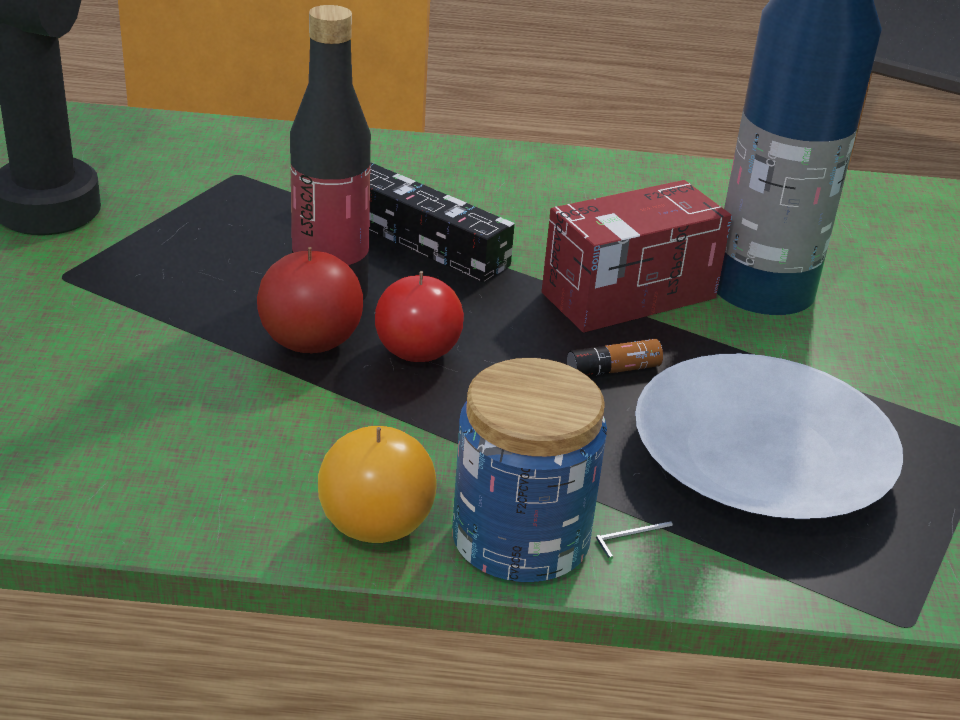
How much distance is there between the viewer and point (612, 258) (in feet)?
3.322

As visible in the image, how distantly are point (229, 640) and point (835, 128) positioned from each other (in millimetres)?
1078

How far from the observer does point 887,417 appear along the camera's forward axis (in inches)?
36.75

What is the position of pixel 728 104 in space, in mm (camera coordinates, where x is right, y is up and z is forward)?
(604, 621, 3231)

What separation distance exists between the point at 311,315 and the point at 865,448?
40.0 centimetres

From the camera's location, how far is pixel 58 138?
1.089m

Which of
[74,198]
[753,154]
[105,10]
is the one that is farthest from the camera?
[105,10]

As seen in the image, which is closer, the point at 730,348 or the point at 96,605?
the point at 730,348

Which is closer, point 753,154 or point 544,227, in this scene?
point 753,154

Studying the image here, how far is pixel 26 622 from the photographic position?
5.648 feet

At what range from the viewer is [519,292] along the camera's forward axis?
1085 millimetres

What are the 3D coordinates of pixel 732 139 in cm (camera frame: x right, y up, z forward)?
(58.3, 50.9, 306.8)

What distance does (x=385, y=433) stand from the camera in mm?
815

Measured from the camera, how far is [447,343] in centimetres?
97.2

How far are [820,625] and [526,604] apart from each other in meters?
0.177

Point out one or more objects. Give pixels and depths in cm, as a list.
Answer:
- bottle (331,150): 96.6 cm
- jar (528,469): 75.4 cm

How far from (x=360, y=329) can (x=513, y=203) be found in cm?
25.2

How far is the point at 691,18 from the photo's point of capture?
3.702 meters
